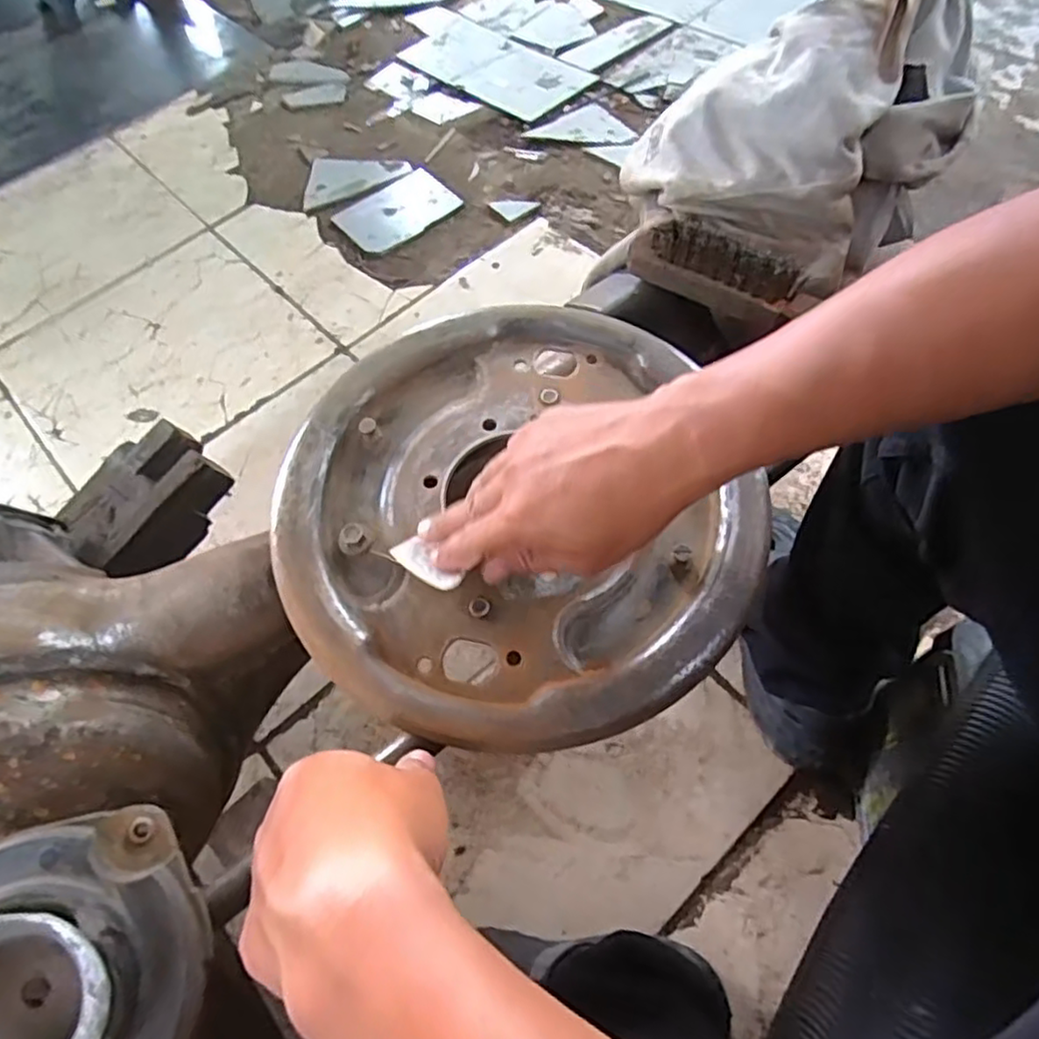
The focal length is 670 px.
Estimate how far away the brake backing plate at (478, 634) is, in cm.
41.5
